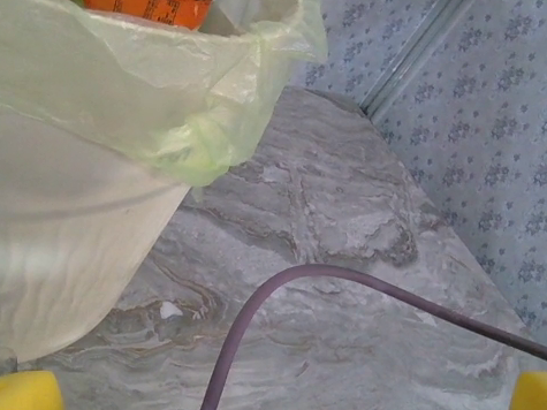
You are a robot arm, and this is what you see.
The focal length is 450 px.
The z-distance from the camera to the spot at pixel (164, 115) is 177mm.
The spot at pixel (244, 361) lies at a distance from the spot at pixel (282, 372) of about 42mm.
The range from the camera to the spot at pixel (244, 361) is 430mm.
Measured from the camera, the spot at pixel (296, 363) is 457mm away.
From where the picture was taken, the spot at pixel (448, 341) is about 599mm away.
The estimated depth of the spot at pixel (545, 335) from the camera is 768mm.
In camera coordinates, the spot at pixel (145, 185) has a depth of 221mm.
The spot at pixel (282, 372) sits 442mm from the camera.
